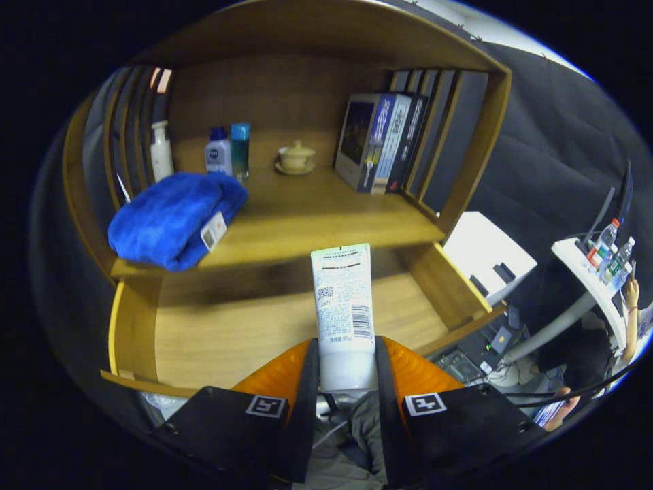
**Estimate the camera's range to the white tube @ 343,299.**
Its depth is about 135 mm.

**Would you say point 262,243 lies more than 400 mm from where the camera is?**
No.

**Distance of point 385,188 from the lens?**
It's about 468 mm away.

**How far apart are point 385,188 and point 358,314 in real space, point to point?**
Approximately 406 mm.

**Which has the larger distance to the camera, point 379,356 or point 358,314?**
Point 358,314 is the farther one.

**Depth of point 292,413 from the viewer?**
Maybe 59 mm.

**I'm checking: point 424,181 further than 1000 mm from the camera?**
No.

